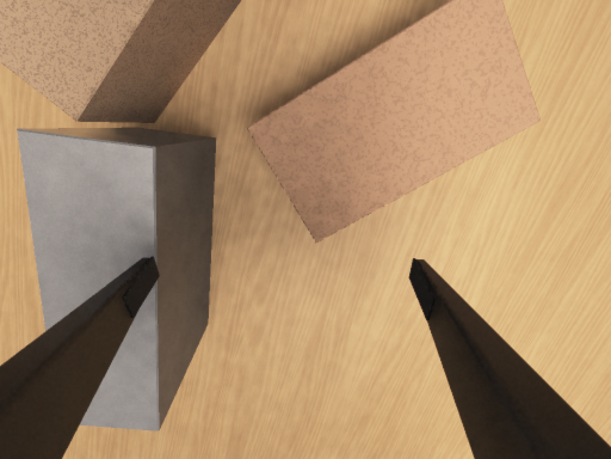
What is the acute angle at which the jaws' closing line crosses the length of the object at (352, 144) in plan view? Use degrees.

30

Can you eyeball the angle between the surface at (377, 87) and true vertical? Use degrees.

90

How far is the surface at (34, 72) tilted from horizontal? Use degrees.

0

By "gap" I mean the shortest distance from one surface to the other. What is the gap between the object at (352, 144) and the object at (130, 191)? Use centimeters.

3.1

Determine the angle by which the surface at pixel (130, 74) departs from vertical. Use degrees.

0

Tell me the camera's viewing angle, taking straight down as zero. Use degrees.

18

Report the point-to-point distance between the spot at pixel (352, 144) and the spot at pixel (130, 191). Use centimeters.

11.6

